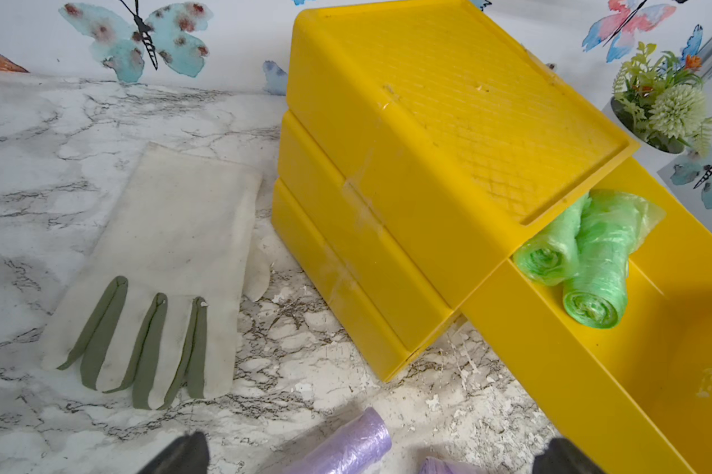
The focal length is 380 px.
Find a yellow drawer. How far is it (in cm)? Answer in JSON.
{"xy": [398, 289], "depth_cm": 27.4}
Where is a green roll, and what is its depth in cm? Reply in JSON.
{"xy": [619, 219], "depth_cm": 26.4}
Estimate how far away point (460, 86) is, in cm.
25.7
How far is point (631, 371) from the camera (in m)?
0.254
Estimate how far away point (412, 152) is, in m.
0.215
